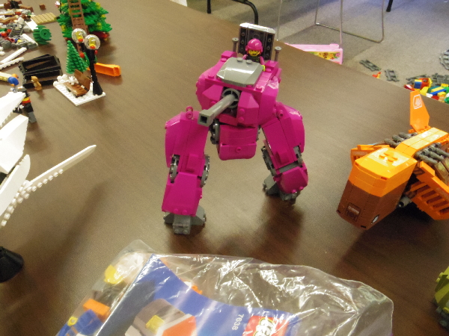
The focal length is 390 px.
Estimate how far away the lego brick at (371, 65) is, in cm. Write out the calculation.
Opposite edges: (361, 60), (378, 71)
True size ≈ 12.5 cm
Apparent size = √((378 − 361)² + (71 − 60)²) = 20 px
Distance from the camera = focal length × true size / apparent size = 390 × 12.5 / 20 = 243.8 cm
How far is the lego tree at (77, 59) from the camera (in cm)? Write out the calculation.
Opposite edges: (70, 40), (70, 73)
True size ≈ 5.4 cm
Apparent size = 73 − 40 = 33 px
Distance from the camera = focal length × true size / apparent size = 390 × 5.4 / 33 = 63.8 cm
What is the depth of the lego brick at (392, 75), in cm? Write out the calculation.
Opposite edges: (385, 70), (399, 81)
True size ≈ 10.3 cm
Apparent size = √((399 − 385)² + (81 − 70)²) = 18 px
Distance from the camera = focal length × true size / apparent size = 390 × 10.3 / 18 = 223.2 cm
